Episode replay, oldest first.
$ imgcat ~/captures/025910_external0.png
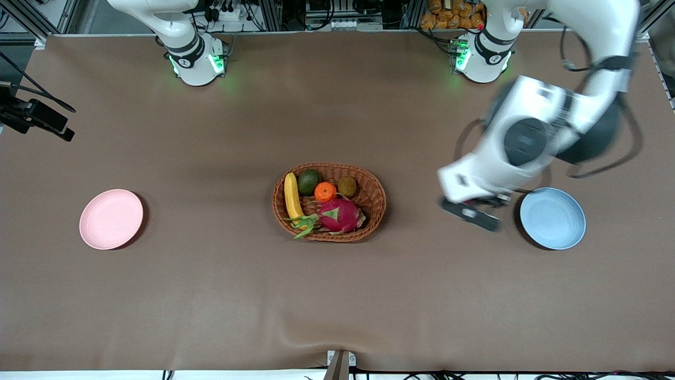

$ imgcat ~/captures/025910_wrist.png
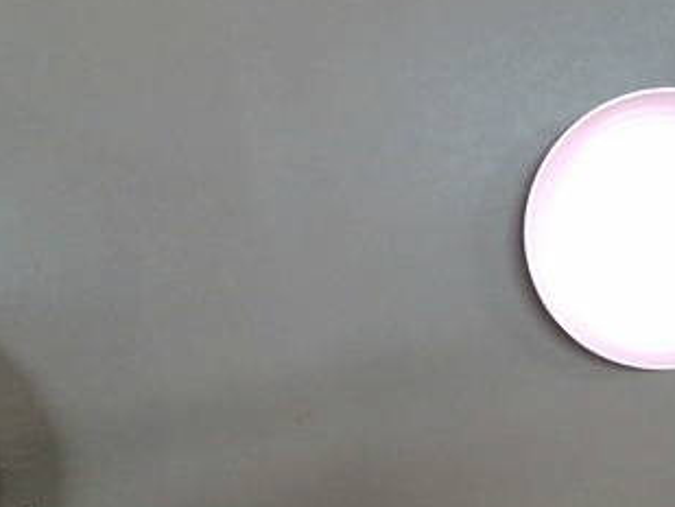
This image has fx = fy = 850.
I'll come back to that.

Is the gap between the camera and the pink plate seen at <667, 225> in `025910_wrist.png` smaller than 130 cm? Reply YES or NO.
YES

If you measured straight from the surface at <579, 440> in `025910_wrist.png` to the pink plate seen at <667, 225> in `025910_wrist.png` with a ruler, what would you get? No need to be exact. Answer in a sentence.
The distance of the surface at <579, 440> in `025910_wrist.png` from the pink plate seen at <667, 225> in `025910_wrist.png` is about 17 cm.

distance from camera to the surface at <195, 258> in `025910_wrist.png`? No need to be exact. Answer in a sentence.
The camera sees the surface at <195, 258> in `025910_wrist.png` at a depth of 64 cm.

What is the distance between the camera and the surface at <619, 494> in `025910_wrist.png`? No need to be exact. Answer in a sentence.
As far as I can tell, the surface at <619, 494> in `025910_wrist.png` is 60 cm from the camera.

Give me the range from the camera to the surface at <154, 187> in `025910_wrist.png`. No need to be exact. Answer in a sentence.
The camera depth at the surface at <154, 187> in `025910_wrist.png` is 64 cm.

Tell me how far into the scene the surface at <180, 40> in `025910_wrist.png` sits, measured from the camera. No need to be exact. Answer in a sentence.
The camera sees the surface at <180, 40> in `025910_wrist.png` at a depth of 64 cm.

